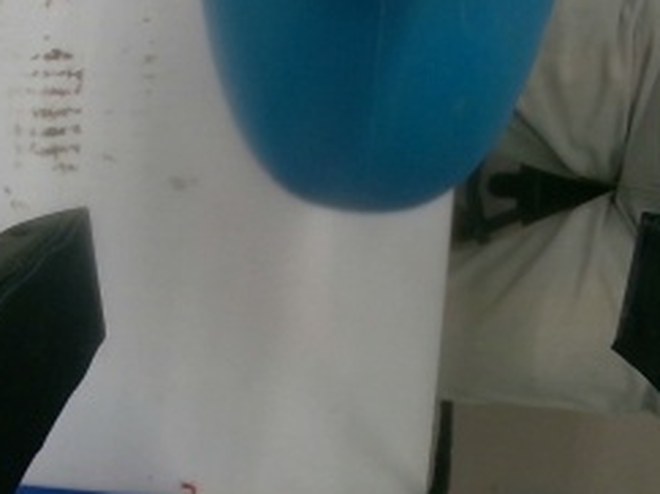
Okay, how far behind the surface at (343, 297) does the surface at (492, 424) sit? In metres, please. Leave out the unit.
0.695
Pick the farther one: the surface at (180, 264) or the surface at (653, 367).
surface at (180, 264)
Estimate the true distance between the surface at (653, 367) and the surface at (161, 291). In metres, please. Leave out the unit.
0.300
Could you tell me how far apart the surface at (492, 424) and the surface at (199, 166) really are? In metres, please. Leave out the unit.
0.868
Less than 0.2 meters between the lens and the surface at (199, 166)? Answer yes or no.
No
